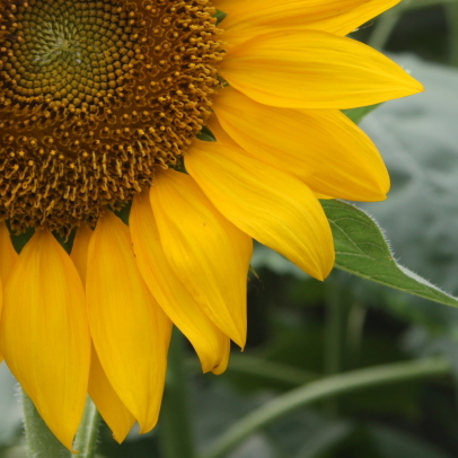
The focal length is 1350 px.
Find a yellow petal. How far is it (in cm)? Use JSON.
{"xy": [47, 334], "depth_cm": 38.3}
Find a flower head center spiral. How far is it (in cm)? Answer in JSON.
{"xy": [52, 52], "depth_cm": 41.9}
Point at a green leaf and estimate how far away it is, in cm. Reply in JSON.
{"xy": [393, 274], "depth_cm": 37.6}
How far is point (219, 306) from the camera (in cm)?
37.6
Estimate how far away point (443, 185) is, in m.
0.506
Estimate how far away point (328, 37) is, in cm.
38.7
